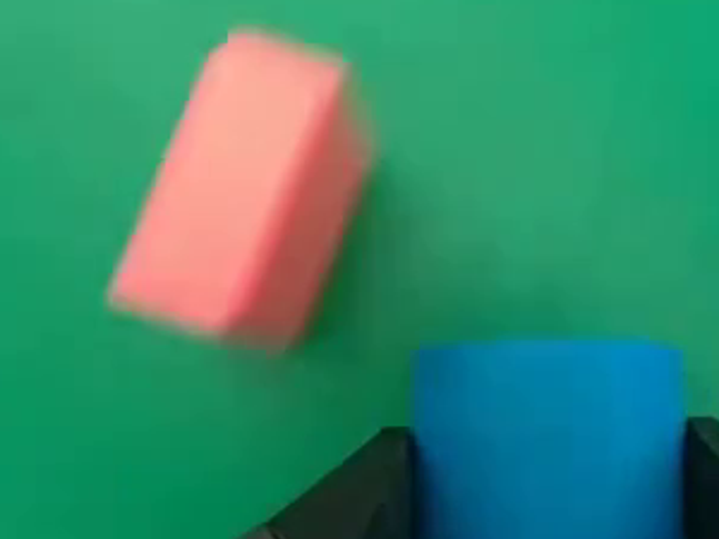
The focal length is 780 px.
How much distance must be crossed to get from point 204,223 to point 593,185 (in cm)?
6.1

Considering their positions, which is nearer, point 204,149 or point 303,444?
point 204,149

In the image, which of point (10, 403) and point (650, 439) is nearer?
point (650, 439)

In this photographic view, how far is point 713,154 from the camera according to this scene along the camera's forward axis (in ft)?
0.377

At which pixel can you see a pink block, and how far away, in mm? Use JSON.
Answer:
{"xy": [240, 183], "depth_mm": 88}

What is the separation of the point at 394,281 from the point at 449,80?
32mm

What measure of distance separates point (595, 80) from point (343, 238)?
1.81 inches

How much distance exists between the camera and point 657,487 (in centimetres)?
8.7

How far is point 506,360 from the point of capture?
0.291 ft

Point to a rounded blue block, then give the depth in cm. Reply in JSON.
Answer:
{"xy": [545, 461], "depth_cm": 8.5}

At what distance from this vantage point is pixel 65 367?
12.5 centimetres

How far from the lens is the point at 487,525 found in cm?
8.8

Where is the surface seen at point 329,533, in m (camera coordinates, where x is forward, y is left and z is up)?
(0.071, 0.003, -0.025)

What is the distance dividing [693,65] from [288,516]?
0.297 ft

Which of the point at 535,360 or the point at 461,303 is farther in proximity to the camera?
the point at 461,303

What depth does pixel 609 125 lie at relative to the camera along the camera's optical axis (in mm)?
117

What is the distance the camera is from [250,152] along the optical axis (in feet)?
0.290

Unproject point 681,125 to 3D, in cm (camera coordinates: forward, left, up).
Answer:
(11.6, -5.0, 2.2)

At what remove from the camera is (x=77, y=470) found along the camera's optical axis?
0.124 m
